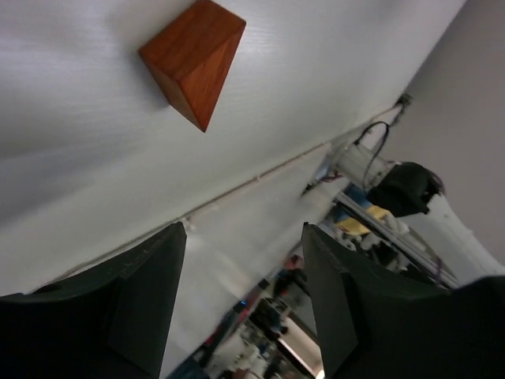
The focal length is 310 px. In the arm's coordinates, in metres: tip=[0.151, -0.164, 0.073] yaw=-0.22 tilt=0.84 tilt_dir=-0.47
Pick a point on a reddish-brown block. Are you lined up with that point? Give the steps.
Reddish-brown block: at (188, 58)
Going straight down, the gripper lands at: (144, 144)
Offset right in the picture ≈ 0.026 m
Offset up in the picture ≈ 0.052 m
Picture right, in the arm's axes = (cos(yaw), sin(yaw)) = (cos(-0.22), sin(-0.22)) = (0.976, -0.218)
Picture up, in the arm's axes = (-sin(yaw), cos(yaw)) = (0.218, 0.976)
Move = offset right × picture right + offset up × picture up = 0.026 × (0.976, -0.218) + 0.052 × (0.218, 0.976) = (0.037, 0.045) m
Goal = tip + move = (0.151, -0.164) + (0.037, 0.045) = (0.188, -0.119) m
Length of the move = √(0.037² + 0.045²) = 0.058 m
Lined up (within 0.02 m)? 0.058 ≥ 0.02, so no
